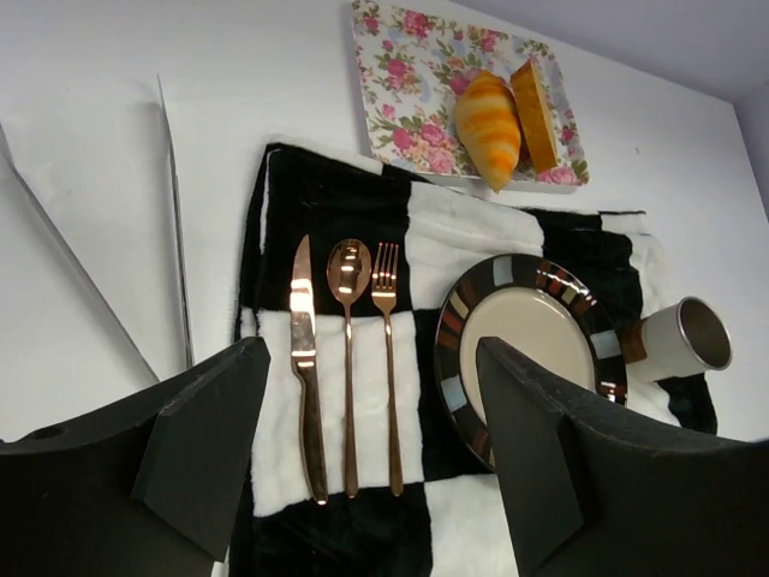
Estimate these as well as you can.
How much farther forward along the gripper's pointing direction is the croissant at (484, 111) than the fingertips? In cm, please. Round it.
38 cm.
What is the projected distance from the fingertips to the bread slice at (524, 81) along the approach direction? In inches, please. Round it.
16 in.
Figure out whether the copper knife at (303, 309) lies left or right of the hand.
Left.
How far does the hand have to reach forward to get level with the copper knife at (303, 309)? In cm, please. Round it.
15 cm.
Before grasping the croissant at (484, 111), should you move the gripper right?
Yes.
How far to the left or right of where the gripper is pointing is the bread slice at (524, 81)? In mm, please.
Right 150 mm.
